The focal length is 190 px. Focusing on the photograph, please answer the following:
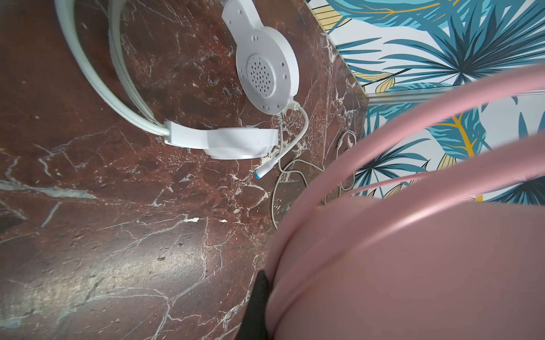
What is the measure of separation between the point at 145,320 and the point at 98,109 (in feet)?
0.77

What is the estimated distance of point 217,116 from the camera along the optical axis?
271 millimetres

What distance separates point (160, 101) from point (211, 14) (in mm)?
126

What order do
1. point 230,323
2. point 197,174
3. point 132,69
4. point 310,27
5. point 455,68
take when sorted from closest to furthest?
point 132,69 → point 197,174 → point 230,323 → point 310,27 → point 455,68

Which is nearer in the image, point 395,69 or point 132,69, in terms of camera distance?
point 132,69

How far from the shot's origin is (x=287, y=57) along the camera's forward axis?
0.22 meters

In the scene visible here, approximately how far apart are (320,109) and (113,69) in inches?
16.32

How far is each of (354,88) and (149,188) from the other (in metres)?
0.66

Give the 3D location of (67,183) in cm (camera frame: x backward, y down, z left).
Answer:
(-16.9, 1.1, 18.1)

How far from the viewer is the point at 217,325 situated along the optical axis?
0.33m

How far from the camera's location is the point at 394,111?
2.540 ft

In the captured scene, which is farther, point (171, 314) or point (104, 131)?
point (171, 314)

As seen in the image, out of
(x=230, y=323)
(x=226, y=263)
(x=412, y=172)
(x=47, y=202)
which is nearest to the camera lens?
(x=47, y=202)

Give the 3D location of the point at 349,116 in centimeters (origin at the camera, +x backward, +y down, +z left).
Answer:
(-65.2, -16.9, -26.5)

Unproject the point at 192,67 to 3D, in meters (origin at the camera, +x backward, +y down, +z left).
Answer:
(-0.235, -0.117, 0.098)

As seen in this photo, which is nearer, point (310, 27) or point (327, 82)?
point (310, 27)

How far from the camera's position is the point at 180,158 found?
0.24m

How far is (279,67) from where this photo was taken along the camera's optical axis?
22.8cm

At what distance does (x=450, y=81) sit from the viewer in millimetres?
627

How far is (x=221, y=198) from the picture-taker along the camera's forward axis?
0.30 m

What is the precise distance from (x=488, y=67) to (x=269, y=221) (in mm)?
727

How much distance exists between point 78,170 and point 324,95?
481 mm

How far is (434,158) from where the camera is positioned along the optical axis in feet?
2.23
